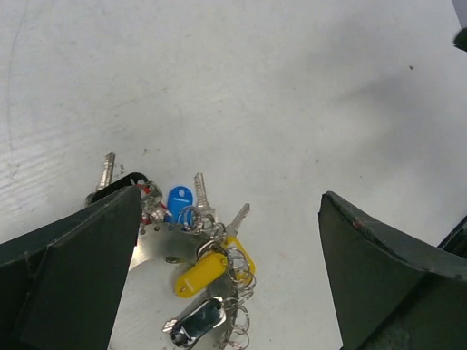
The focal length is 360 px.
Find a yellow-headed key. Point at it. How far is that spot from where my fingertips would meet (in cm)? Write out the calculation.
Where the fingertips would meet: at (228, 196), depth ≈ 14.9 cm
Yellow-headed key: at (210, 267), depth ≈ 29.4 cm
Forward = object depth − fingertip depth = 29.4 − 14.9 = 14.5 cm
Right of the fingertips ≈ -1.9 cm
Down from the fingertips ≈ 7.5 cm
Total distance = √(forward² + right² + down²) = √(14.5² + (-1.9)² + 7.5²) = 16.4 cm
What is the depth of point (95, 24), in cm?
28.8
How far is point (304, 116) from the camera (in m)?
0.39
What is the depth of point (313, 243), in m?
0.38
